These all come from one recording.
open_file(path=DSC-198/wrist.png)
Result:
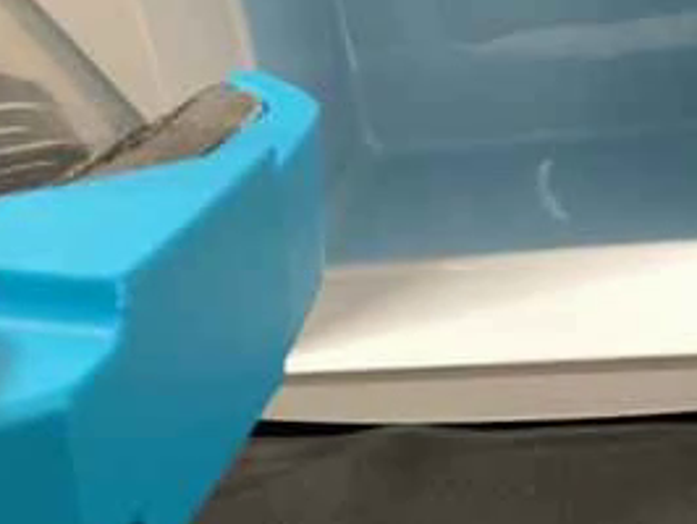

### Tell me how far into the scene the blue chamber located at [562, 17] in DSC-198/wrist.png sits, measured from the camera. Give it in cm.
approx. 54.8 cm

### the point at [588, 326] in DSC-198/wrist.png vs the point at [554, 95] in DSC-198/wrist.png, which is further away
the point at [554, 95] in DSC-198/wrist.png

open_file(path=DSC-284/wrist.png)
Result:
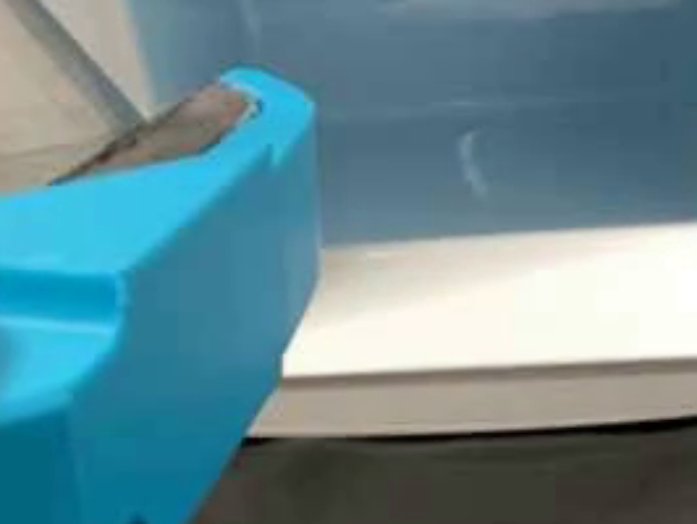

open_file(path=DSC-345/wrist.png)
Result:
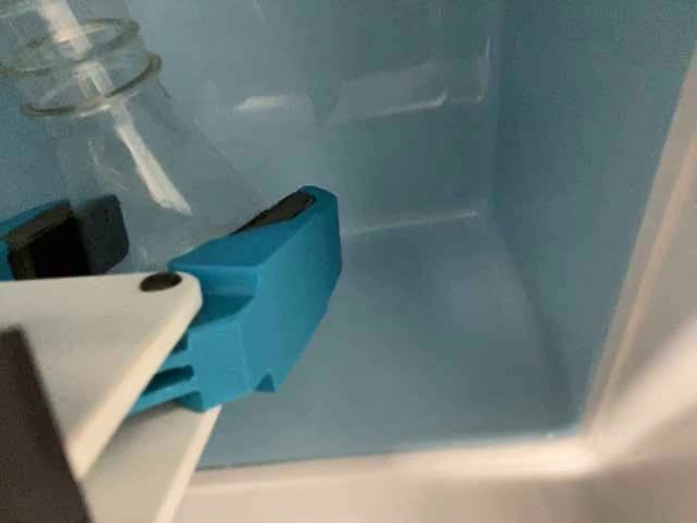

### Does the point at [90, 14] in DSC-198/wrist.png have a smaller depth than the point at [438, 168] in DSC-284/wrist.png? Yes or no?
yes

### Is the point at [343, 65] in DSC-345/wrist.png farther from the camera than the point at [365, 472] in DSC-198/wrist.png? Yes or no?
no

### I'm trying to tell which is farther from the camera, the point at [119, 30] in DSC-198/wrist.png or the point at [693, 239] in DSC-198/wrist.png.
the point at [693, 239] in DSC-198/wrist.png

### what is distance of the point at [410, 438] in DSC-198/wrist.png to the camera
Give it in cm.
approx. 42.6 cm

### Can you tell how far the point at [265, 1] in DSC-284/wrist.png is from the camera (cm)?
approx. 51.8 cm

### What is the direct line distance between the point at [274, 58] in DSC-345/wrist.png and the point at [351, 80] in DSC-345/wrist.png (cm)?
approx. 3.2 cm

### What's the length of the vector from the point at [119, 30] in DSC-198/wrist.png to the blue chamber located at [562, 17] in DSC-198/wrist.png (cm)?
approx. 24.8 cm

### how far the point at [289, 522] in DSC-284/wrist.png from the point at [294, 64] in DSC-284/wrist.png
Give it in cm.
approx. 24.6 cm

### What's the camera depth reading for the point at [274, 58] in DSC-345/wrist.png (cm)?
approx. 19.3 cm

